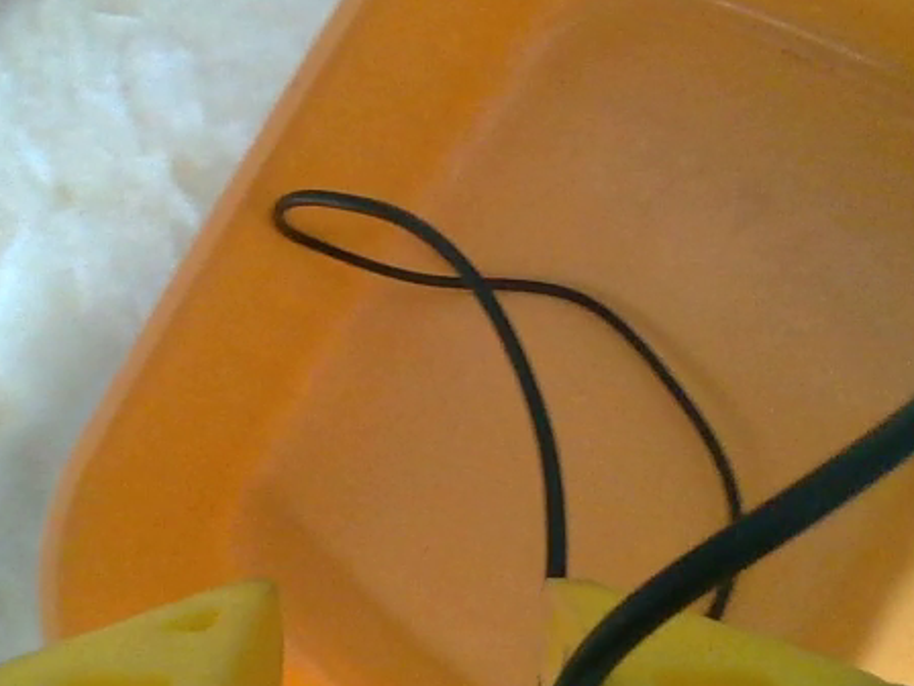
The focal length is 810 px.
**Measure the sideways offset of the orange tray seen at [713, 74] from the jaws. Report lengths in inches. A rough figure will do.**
3 right

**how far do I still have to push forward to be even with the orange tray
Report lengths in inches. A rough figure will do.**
6

